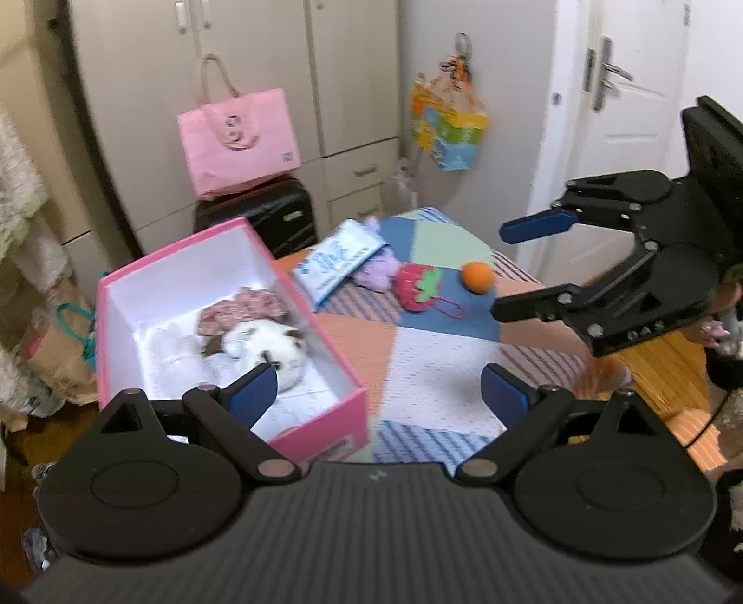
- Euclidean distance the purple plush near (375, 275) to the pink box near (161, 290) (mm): 283
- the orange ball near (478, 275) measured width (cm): 4.6
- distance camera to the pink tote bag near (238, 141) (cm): 85.6
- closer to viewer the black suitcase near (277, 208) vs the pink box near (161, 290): pink box
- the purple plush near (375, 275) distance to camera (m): 0.449
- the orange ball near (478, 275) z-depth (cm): 43.6
